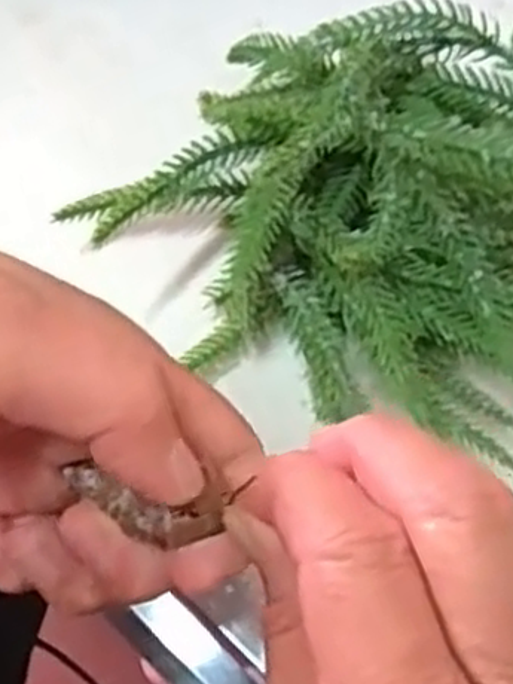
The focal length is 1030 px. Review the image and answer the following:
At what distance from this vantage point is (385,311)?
0.988 ft

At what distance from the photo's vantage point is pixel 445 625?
0.542 feet

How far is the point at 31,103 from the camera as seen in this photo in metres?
0.37

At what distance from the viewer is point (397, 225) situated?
0.29 m

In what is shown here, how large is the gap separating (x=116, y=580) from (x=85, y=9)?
0.773 feet

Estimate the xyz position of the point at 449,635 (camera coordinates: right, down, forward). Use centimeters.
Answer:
(3.1, 4.8, 16.4)

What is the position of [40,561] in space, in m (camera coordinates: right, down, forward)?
(-0.048, 0.049, 0.223)

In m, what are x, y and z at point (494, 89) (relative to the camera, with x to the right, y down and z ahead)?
(0.070, -0.074, 0.312)

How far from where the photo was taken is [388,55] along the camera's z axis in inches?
11.95

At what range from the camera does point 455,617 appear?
0.542 ft

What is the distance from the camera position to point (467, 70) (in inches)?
12.27

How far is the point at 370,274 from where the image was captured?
29.6 cm

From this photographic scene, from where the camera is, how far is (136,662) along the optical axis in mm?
943
